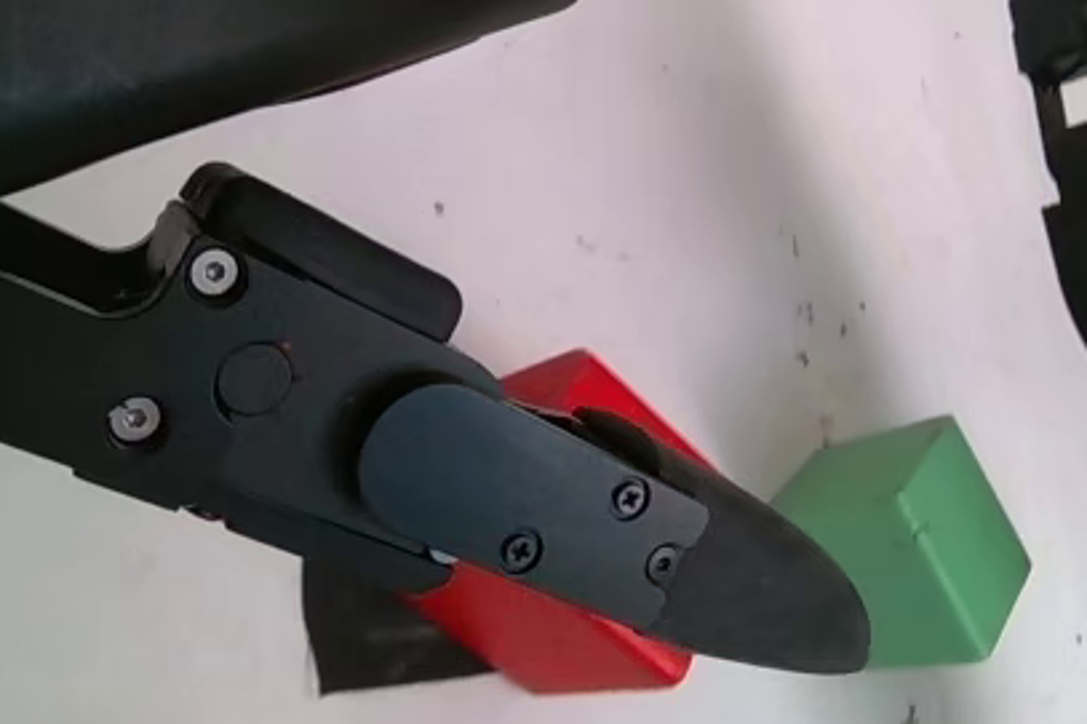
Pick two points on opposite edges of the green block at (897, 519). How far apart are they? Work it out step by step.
Physical span ≈ 6.5 cm
Endpoints: (853, 442), (976, 658)
Span in pixels = √((976 - 853)² + (658 - 442)²) = 249 px
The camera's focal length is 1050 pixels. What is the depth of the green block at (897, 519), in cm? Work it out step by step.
Depth = focal length × physical span / span in pixels = 1050 × 6.5 / 249 = 27.4 cm
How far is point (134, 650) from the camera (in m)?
0.184
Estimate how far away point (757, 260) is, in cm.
34.2
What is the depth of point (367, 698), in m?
0.206
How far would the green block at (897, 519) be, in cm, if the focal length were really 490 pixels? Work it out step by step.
Depth = focal length × physical span / span in pixels = 490 × 6.5 / 249 = 12.8 cm
